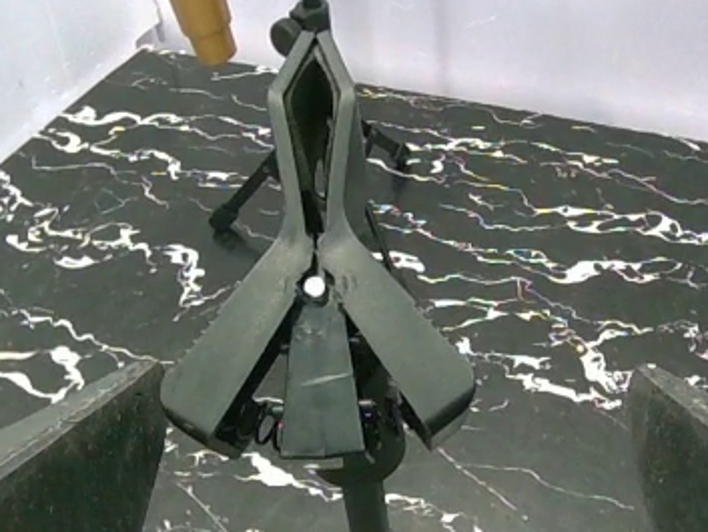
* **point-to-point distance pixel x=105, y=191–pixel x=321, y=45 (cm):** 50.9
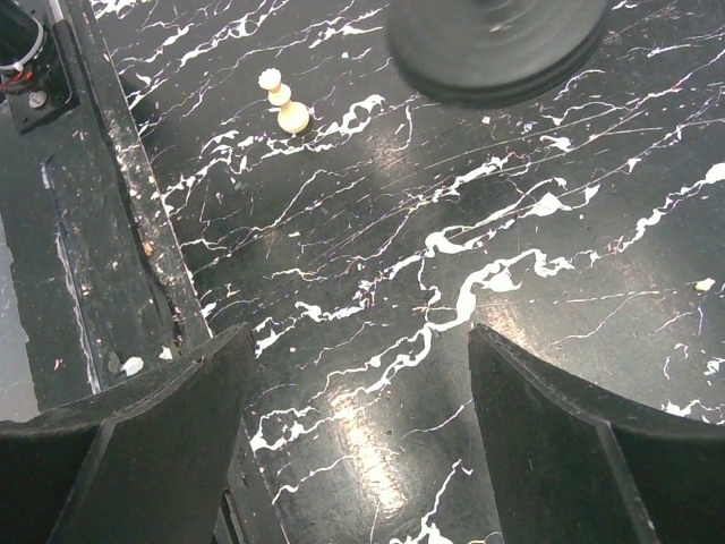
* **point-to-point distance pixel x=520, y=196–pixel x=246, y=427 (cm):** 24.7
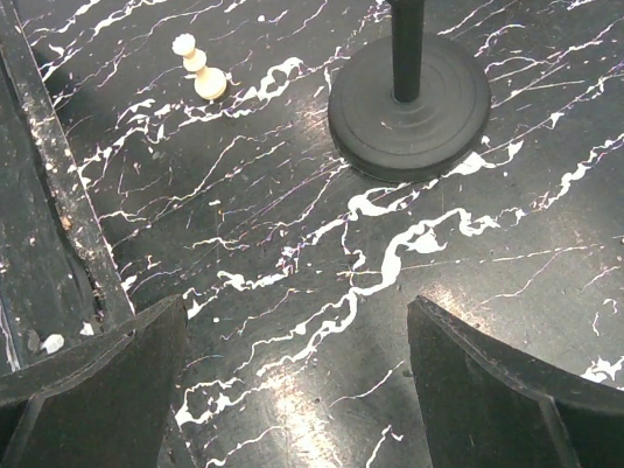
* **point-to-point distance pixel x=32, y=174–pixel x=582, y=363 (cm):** 43.6
